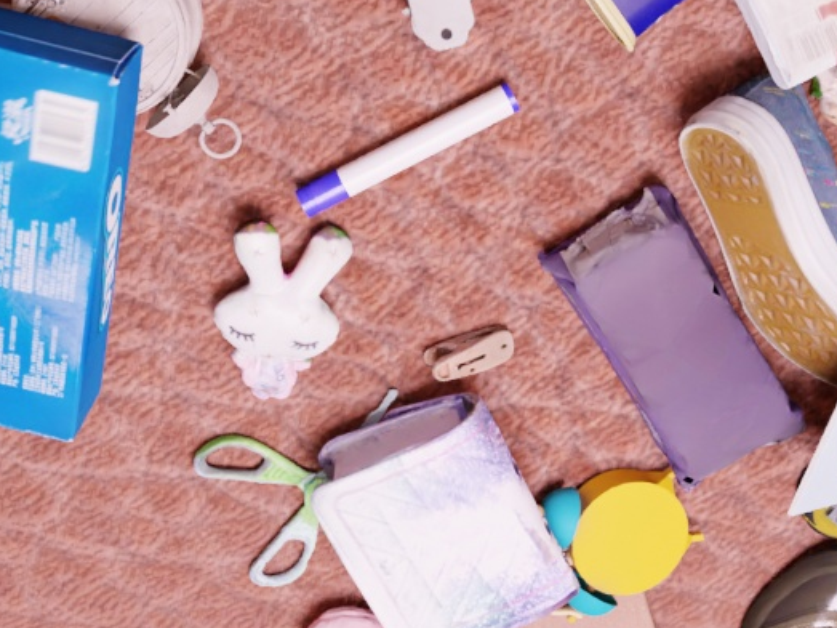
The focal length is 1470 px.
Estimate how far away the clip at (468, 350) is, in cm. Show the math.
Opposite edges: (425, 364), (513, 336)
Physical span across the view: about 5.9 cm
Span in pixels = sqrt((513 - 425)^2 + (364 - 336)^2) = 92 px
Distance = focal length * physical span / span in pixels = 1470 * 5.9 / 92 = 94.3 cm
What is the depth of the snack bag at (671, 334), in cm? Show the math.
Opposite edges: (599, 218), (748, 454)
Physical span across the view: about 18.0 cm
Span in pixels = sqrt((748 - 599)^2 + (454 - 218)^2) = 279 px
Distance = focal length * physical span / span in pixels = 1470 * 18.0 / 279 = 94.8 cm
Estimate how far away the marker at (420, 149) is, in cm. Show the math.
Opposite edges: (299, 205), (515, 94)
Physical span across the view: about 14.5 cm
Span in pixels = sqrt((515 - 299)^2 + (205 - 94)^2) = 243 px
Distance = focal length * physical span / span in pixels = 1470 * 14.5 / 243 = 87.7 cm
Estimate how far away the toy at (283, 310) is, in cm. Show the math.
Opposite edges: (265, 222), (265, 399)
Physical span across the view: about 10.9 cm
Span in pixels = 399 - 222 = 177 px
Distance = focal length * physical span / span in pixels = 1470 * 10.9 / 177 = 90.5 cm
